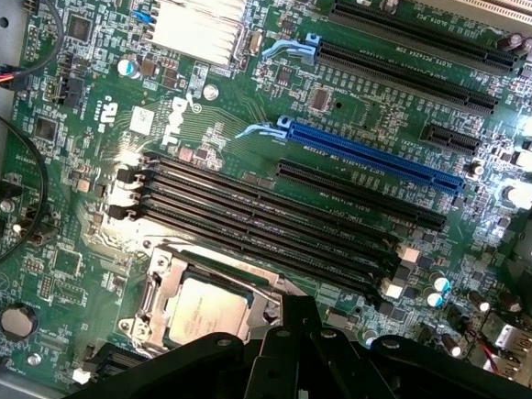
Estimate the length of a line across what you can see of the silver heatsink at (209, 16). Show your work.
Real size ≈ 4.6 cm
Endpoints: (153, 11), (242, 19)
Apparent size = √((242 - 153)² + (19 - 11)²) = 89 px
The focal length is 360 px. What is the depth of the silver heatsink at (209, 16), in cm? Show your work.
Distance = focal length · real size / apparent size = 360 · 4.6 / 89 = 18.6 cm
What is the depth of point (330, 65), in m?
0.18
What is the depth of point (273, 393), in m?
0.07
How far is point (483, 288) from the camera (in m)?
0.19
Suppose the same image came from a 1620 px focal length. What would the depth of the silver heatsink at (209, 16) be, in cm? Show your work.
Distance = focal length · real size / apparent size = 1620 · 4.6 / 89 = 83.7 cm
